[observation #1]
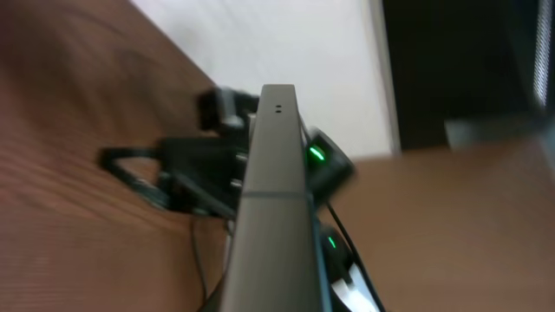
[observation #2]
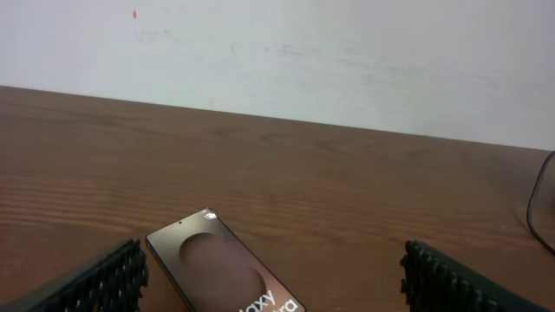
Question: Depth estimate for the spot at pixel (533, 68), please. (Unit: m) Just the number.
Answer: 0.64

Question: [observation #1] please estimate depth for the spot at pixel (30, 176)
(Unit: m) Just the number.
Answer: 0.31

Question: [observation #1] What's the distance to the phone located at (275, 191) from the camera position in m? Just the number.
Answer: 0.08

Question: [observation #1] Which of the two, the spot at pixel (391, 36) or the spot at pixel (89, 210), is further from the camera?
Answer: spot at pixel (391, 36)

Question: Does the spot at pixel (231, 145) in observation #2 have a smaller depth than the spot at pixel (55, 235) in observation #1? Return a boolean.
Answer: False

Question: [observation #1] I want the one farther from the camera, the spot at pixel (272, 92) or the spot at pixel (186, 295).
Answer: spot at pixel (272, 92)

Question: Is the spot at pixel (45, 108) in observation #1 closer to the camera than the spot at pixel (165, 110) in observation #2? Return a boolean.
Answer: True

